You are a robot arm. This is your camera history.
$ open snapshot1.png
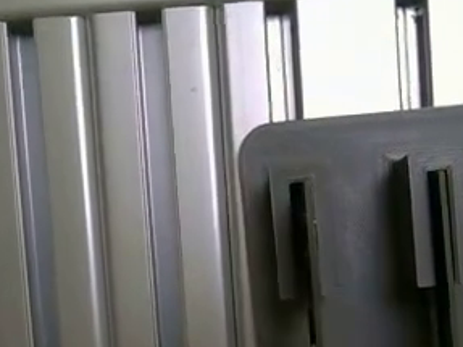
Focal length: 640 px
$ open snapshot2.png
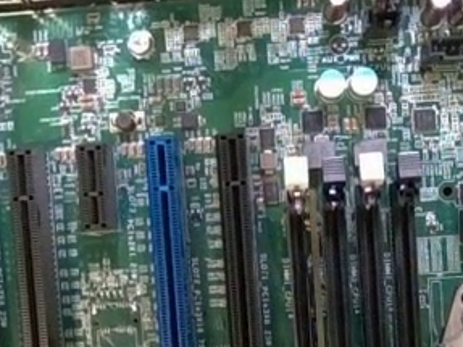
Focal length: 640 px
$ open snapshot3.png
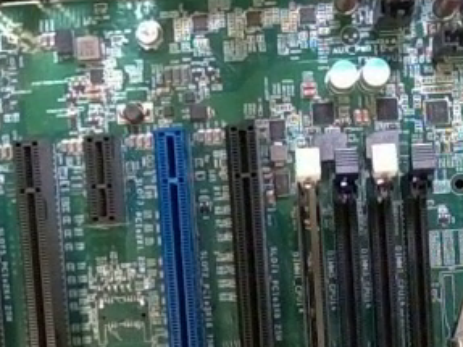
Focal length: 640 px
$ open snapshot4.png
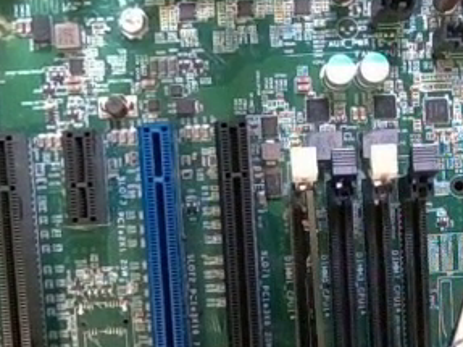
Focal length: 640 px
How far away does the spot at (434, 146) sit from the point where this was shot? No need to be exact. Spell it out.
One hundred sixty-two millimetres
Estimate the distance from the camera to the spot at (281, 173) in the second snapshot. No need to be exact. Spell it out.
One hundred ninety-three millimetres
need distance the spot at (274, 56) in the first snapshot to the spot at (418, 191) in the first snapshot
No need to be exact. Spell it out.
Sixty-five millimetres
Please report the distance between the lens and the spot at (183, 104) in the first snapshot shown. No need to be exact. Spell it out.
Two hundred four millimetres
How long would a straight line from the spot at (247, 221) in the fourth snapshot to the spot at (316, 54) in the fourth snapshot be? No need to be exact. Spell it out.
Fifty-one millimetres
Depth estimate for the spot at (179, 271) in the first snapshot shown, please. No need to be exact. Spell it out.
One hundred ninety-eight millimetres
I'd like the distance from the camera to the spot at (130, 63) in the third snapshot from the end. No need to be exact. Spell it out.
Two hundred one millimetres
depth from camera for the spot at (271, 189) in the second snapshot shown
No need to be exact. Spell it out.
One hundred ninety-three millimetres
